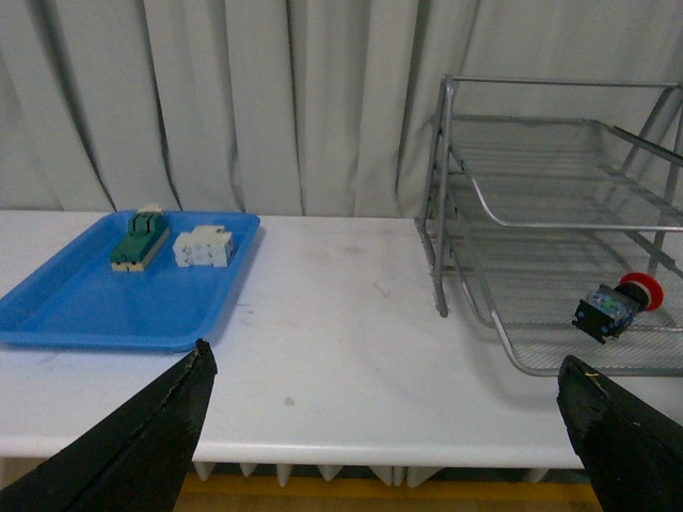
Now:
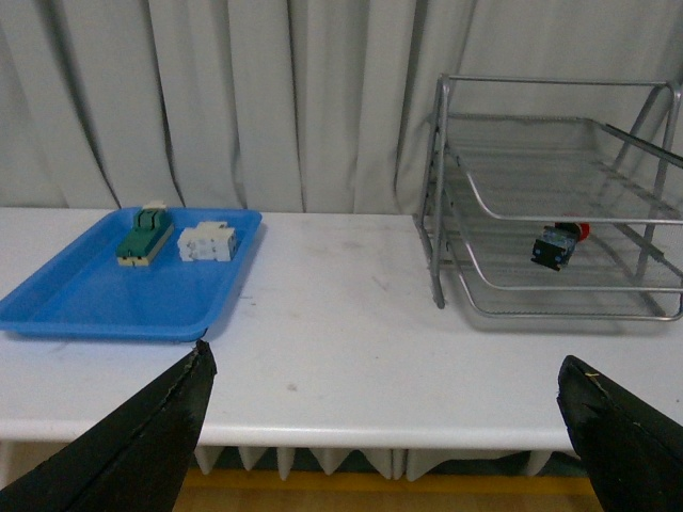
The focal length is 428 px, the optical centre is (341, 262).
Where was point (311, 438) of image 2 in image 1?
[309, 456]
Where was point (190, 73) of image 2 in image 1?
[186, 73]
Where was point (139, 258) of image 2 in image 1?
[133, 264]
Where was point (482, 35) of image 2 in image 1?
[487, 35]
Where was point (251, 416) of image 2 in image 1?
[247, 432]
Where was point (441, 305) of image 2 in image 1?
[444, 314]
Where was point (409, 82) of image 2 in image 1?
[411, 83]
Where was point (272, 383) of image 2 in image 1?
[269, 396]
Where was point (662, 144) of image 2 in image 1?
[673, 148]
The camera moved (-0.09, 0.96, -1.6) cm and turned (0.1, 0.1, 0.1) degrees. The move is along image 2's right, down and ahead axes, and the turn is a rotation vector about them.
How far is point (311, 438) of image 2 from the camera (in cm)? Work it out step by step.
Same point in image 1: (309, 456)
Lens distortion: small
With the camera's turn undone = (309, 456) rotated by (-0.1, -0.1, -0.1) degrees = (309, 457)
Shift in y = 457 - 438 = 19 px
Pixels from centre = 457 - 262 = 195 px
Depth = (focal length · move down - pixels from centre · move ahead) / shift = (428 · 0.96 - 195 · (-1.6)) / 19 = (410.88 - (-312)) / 19 = 722.88 / 19 = 38.0 cm
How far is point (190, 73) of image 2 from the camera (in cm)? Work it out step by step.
Same point in image 1: (186, 73)
Lens distortion: small
With the camera's turn undone = (186, 73) rotated by (-0.1, -0.1, -0.1) degrees = (185, 74)
Shift in x = 185 - 190 = -5 px, too small to triangulate
Depth ≈ 62.6 cm
